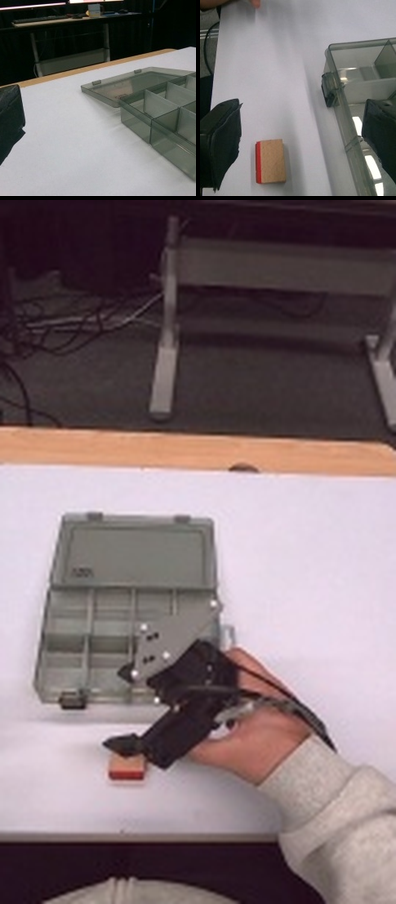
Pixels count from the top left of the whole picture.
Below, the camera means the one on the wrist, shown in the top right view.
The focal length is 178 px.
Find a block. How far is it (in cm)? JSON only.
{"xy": [271, 161], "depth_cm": 15.1}
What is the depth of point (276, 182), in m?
0.149
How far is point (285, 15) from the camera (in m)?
0.264
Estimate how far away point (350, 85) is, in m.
0.156
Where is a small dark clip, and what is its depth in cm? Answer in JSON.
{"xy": [328, 88], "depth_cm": 16.8}
